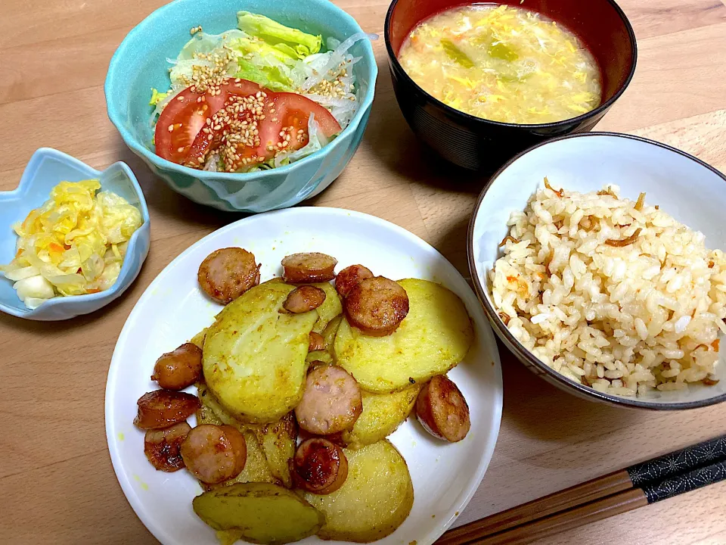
- In this photo, does the sliced potato near [258, 355] lie less than 0.2 metres from the point the shot was taken from?
A) No B) Yes
- A
- whats closer to the camera pixel [309, 235] or the curry seasoned potato near [409, 342]
A) the curry seasoned potato near [409, 342] B) pixel [309, 235]
- A
- How far is the sliced potato near [258, 355] located from the curry seasoned potato near [409, 342]?
A) 0.318 metres B) 0.072 metres C) 0.193 metres D) 0.118 metres
- B
